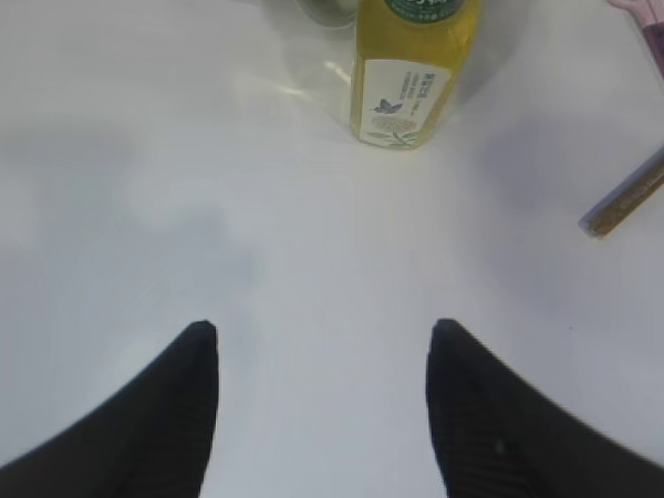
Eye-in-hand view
Prompt: If I want the fingers aimed exactly at the pink scissors at pixel column 645, row 4, how do I shift them without going forward?
Options: left 23.9 cm, then down 7.2 cm | left 23.9 cm, then up 7.2 cm | right 23.9 cm, then down 7.2 cm | right 23.9 cm, then up 7.2 cm
Response: right 23.9 cm, then up 7.2 cm

Prompt: aim check on the bottle at pixel column 418, row 11, tolerance 4 cm
Options: No | Yes
Response: No

Prompt: What's the approach distance from the fingertips to the bottle at pixel column 418, row 11?
Options: 9.4 cm | 15.5 cm
Response: 15.5 cm

